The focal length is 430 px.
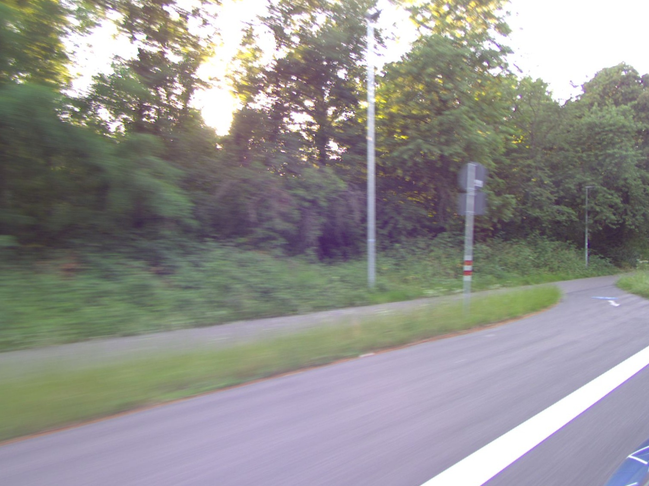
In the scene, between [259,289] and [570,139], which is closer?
[259,289]

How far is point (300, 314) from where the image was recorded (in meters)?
10.2

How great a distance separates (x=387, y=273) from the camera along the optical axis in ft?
47.3

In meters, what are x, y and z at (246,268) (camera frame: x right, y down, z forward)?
(-2.11, 0.65, 11.38)

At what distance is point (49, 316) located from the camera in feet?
24.0

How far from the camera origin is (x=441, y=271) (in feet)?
57.3

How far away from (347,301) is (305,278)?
1280mm

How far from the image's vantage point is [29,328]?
6750 mm

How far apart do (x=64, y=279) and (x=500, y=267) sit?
1684 cm

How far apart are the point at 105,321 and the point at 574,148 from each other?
30371 millimetres

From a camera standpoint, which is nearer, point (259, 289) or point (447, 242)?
point (259, 289)

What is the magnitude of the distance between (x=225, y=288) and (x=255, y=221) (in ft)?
20.3

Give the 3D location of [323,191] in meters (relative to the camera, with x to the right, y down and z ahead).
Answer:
(-0.06, -1.74, 15.16)

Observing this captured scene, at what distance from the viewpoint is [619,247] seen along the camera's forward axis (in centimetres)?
3425

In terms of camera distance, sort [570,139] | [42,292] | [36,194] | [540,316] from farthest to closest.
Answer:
1. [570,139]
2. [36,194]
3. [540,316]
4. [42,292]

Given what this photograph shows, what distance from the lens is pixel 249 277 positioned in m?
11.2

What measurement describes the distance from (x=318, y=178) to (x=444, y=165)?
8.22 meters

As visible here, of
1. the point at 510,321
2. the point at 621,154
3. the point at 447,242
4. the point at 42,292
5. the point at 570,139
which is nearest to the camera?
the point at 42,292

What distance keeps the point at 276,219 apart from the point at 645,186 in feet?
86.5

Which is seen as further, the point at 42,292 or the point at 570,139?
the point at 570,139

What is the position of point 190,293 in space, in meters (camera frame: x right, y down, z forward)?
(-2.89, 1.04, 9.09)

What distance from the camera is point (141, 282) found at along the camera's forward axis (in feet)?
29.9

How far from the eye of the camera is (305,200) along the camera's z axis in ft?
49.7
